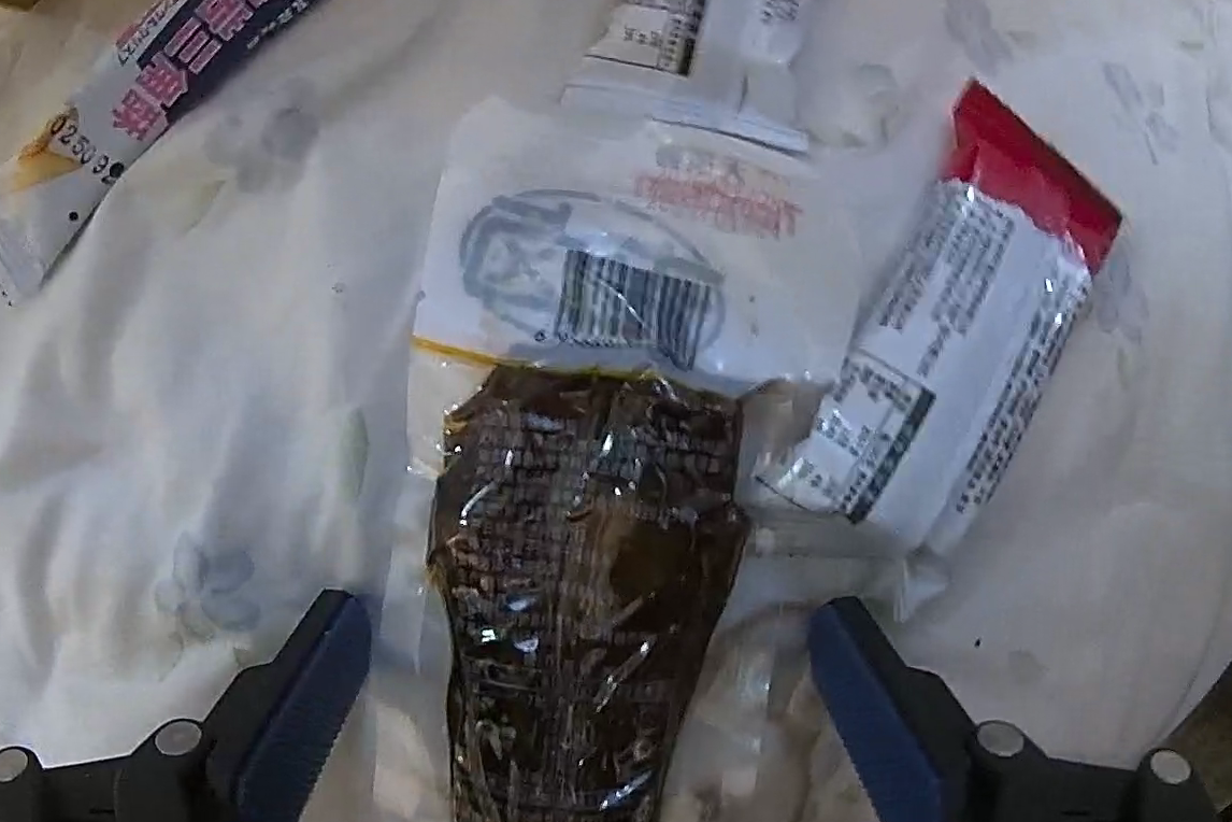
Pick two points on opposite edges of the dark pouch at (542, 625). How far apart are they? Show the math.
Physical span ≈ 3.7 cm
Endpoints: (448, 618), (710, 639)
Span in pixels = √((710 − 448)² + (639 − 618)²) = 263 px
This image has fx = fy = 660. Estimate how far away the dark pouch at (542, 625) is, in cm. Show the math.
Distance = focal length × physical span ÷ span in pixels = 660 × 3.7 ÷ 263 = 9.3 cm
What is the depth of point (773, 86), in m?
0.111
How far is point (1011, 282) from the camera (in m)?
0.097
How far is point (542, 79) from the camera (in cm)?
10.8
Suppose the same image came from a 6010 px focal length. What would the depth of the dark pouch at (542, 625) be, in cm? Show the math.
Distance = focal length × physical span ÷ span in pixels = 6010 × 3.7 ÷ 263 = 84.6 cm
